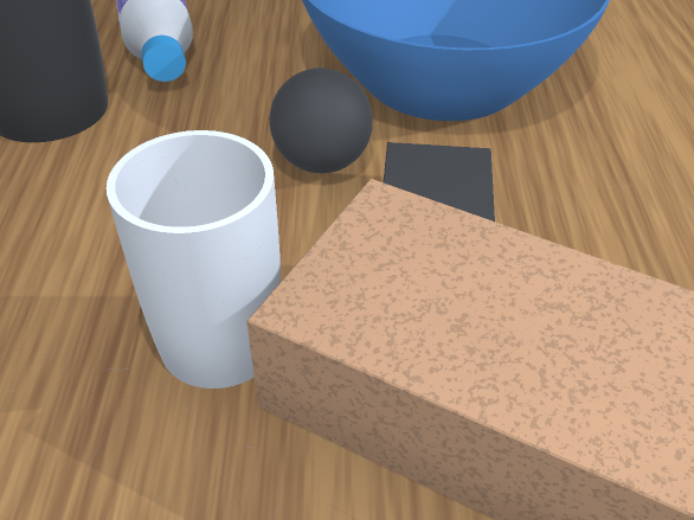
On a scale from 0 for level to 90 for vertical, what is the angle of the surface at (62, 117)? Approximately 84 deg.
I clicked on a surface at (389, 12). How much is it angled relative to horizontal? Approximately 52 deg.
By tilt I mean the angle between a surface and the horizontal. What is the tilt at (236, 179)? Approximately 90 deg.
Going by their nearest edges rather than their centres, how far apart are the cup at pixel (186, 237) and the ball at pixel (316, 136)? Approximately 96 millimetres.
